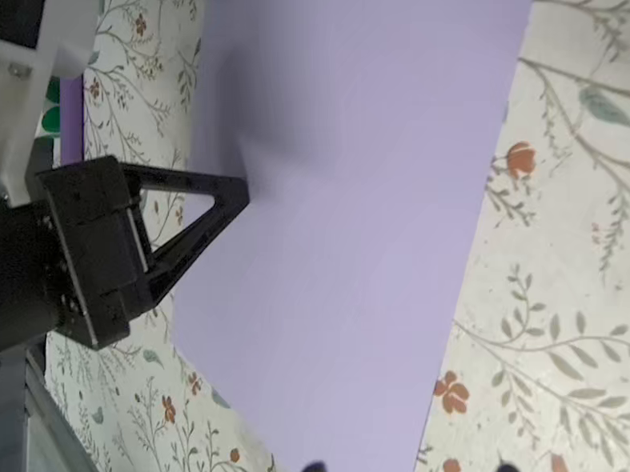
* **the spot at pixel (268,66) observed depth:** 28.6 cm
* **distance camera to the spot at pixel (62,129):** 47.3 cm
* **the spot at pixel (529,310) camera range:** 18.7 cm
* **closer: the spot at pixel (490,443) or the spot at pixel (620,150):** the spot at pixel (620,150)
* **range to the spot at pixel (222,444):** 36.2 cm
